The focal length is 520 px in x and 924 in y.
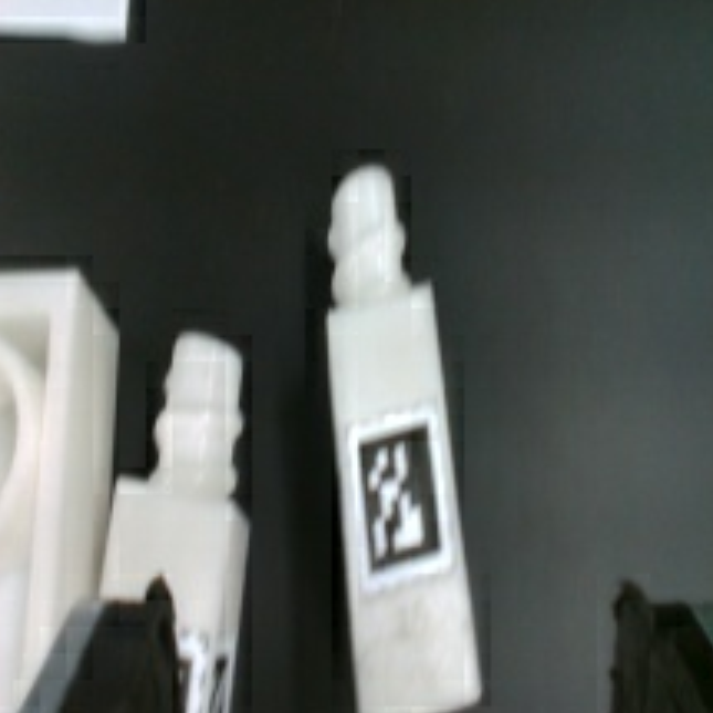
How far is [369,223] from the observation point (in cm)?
15.9

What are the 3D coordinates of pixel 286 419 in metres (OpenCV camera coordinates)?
(-0.023, 0.012, 0.173)

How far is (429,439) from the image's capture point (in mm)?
144

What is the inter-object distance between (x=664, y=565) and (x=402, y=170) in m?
0.116

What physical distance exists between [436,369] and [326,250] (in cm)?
5.4

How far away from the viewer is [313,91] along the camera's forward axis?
0.193 metres

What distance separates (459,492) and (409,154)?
0.071 m

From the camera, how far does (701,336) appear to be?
18.6cm

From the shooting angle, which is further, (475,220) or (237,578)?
(475,220)

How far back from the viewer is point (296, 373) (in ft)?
0.577

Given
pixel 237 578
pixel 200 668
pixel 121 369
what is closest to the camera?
pixel 200 668

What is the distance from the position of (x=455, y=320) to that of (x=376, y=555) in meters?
0.064

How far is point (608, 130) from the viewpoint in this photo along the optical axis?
19.7 cm

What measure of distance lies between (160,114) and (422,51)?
0.317 feet

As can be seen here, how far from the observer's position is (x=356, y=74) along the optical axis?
19.5 centimetres

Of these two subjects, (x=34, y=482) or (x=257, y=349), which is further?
(x=257, y=349)

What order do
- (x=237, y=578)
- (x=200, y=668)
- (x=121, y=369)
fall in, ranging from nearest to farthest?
(x=200, y=668)
(x=237, y=578)
(x=121, y=369)

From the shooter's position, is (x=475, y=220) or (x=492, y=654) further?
(x=475, y=220)

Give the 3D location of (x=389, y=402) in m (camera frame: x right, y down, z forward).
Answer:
(0.009, 0.007, 0.145)

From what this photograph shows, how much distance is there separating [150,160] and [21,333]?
57 mm

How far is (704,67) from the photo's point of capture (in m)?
0.204

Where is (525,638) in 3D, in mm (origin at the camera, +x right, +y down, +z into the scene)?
(54, 50, 166)

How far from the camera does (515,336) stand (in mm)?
182
